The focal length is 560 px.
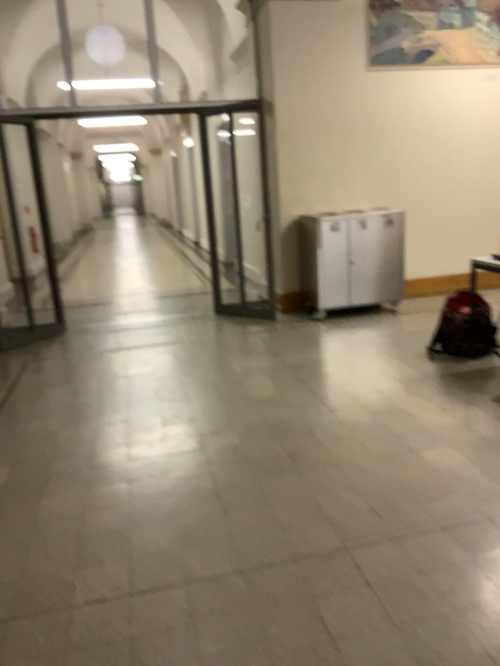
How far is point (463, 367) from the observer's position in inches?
155

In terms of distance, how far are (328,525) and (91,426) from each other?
1722 millimetres

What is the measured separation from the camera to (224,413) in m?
3.47

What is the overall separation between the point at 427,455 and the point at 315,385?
1.17 meters

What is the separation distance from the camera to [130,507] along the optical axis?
248cm

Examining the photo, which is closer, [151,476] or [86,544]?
[86,544]

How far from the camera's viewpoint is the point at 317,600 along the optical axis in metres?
1.85

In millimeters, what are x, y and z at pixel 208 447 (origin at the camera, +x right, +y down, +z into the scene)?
(-219, 659, 3018)

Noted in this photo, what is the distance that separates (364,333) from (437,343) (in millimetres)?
752

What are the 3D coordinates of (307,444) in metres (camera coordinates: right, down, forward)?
(0.31, 0.63, 2.96)

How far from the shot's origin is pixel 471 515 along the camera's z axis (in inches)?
88.7

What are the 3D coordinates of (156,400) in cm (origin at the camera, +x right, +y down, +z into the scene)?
(-62, 50, 375)

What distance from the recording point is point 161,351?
4.85m

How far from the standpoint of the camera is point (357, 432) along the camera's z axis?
3.06 meters

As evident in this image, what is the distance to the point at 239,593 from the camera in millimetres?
1914

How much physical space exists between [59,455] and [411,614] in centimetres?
201

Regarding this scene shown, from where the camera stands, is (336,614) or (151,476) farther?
(151,476)

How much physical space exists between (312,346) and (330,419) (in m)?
1.47

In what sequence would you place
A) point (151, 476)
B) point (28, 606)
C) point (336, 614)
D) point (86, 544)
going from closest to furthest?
point (336, 614) < point (28, 606) < point (86, 544) < point (151, 476)

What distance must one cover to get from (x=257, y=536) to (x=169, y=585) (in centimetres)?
41

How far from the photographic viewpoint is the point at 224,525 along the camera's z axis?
7.56 ft

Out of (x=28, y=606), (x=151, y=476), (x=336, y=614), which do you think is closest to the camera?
(x=336, y=614)
